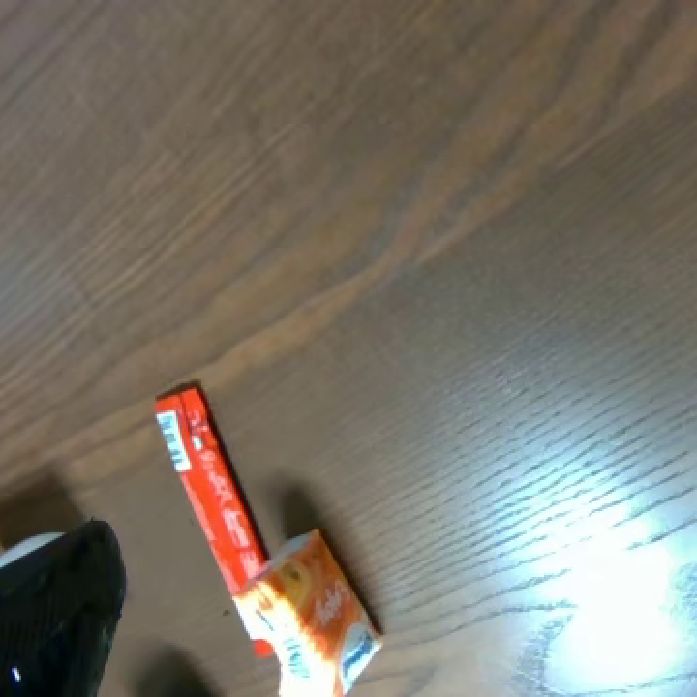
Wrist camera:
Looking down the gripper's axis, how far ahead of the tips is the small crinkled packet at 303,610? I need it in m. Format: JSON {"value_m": 0.145}
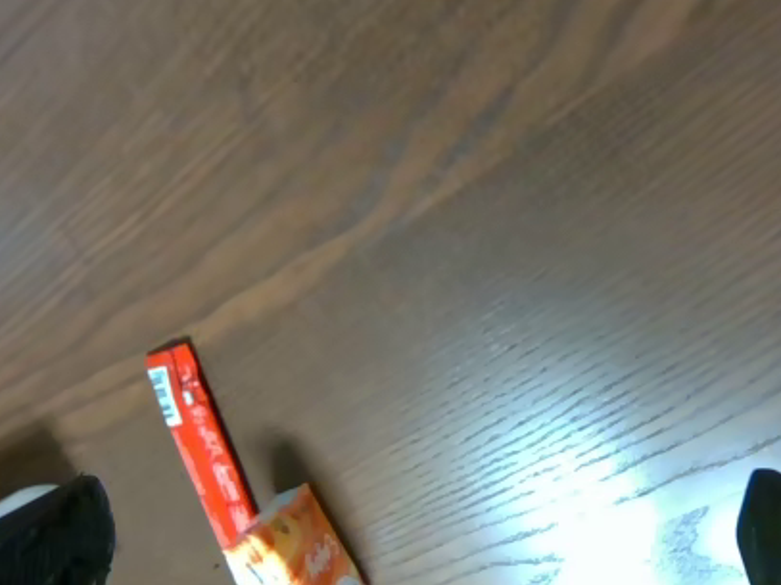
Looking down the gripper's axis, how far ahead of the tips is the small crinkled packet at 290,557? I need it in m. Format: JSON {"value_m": 0.148}
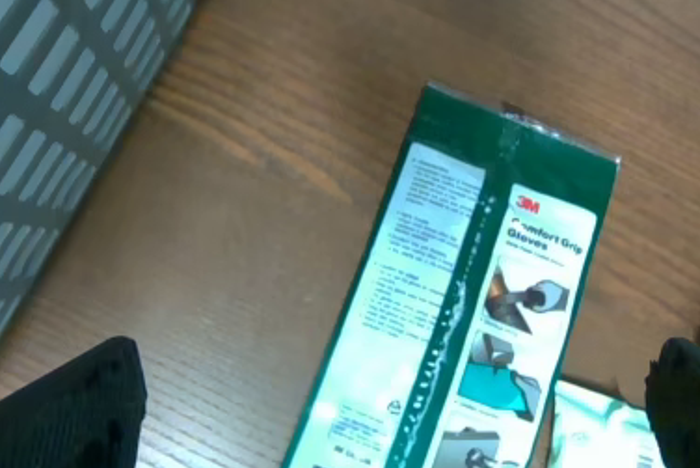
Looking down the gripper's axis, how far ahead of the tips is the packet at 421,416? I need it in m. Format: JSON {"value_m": 0.172}
